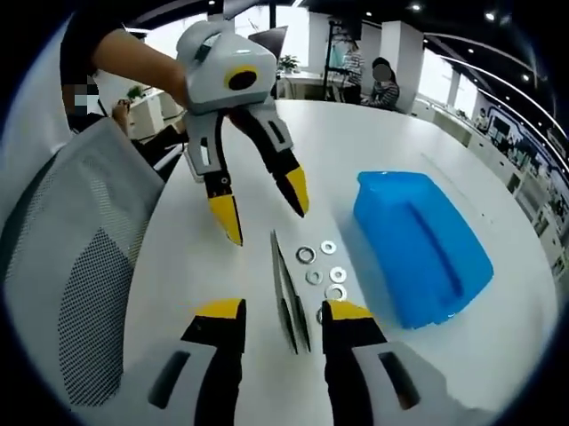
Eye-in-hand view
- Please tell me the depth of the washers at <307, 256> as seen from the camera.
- 17.7 centimetres
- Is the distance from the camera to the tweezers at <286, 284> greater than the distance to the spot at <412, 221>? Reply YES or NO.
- NO
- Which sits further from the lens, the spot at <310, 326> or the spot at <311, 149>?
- the spot at <311, 149>
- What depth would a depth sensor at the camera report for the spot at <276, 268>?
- 16.7 centimetres
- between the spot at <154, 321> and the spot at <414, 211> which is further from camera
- the spot at <414, 211>
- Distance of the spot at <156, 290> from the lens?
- 14.0 centimetres
